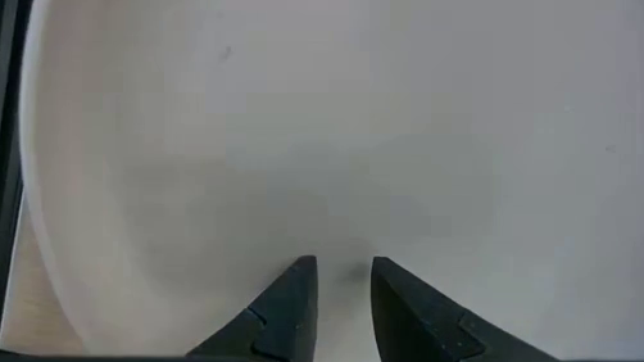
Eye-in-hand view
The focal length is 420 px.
**How far into the scene is pixel (376, 113), counting from the camera (mm)?**
118 mm.

**Work out how far pixel (575, 258) is from the camera's viewpoint. [mm]**
130 mm.

**Figure out whether pixel (412, 310) or pixel (481, 252) is nearer the camera.**
Pixel (412, 310).

**What's the camera depth reading for pixel (490, 292) (mm)?**
130 mm.

